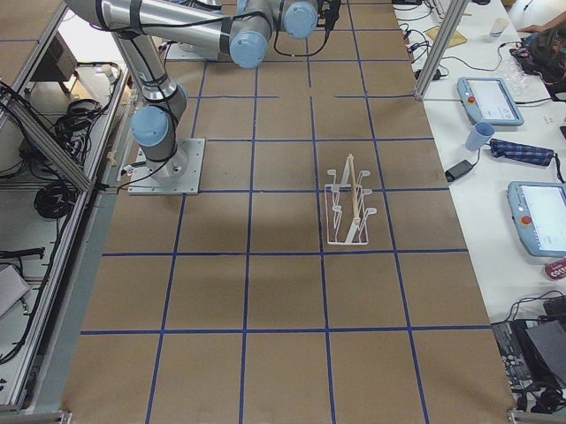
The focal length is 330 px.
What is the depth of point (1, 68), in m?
1.470
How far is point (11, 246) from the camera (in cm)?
178.3
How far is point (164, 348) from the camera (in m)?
0.924
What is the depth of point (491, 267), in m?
1.115
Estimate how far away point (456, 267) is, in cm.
103.2
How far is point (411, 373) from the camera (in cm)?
88.6
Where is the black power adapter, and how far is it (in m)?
(464, 165), 1.300 m
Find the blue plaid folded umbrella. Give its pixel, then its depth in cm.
(501, 149), 132.4 cm
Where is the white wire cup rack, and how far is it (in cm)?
(347, 216), 111.2 cm
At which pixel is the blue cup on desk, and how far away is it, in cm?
(481, 132), 130.3 cm
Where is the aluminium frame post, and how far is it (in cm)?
(454, 18), 109.9 cm
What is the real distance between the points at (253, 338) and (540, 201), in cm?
113.8
